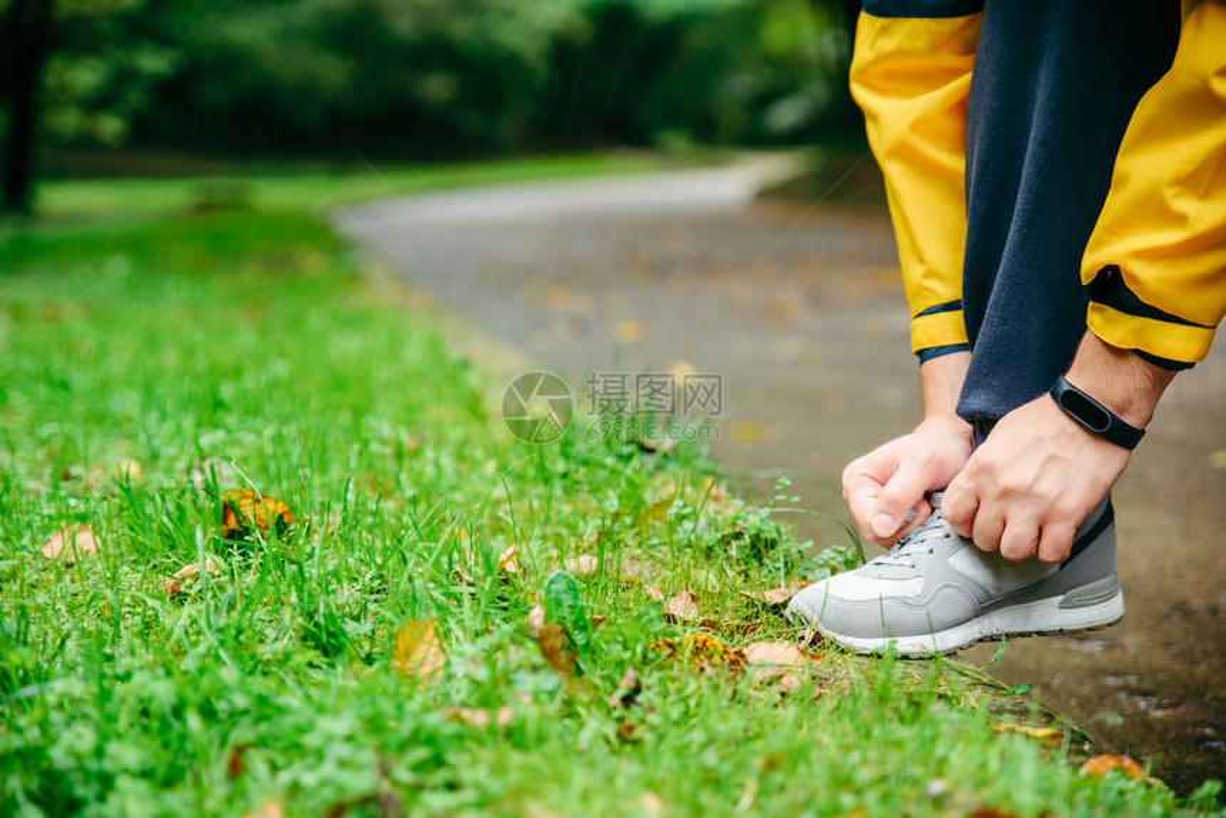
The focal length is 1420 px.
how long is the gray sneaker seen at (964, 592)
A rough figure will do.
Measured along its longest side, the gray sneaker seen at (964, 592) is about 0.3 m.
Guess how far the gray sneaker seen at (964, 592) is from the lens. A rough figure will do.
From the lens, the gray sneaker seen at (964, 592) is about 1.2 m away.
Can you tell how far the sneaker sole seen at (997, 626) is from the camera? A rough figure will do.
Along the camera's viewing axis, the sneaker sole seen at (997, 626) is 1.2 m out.
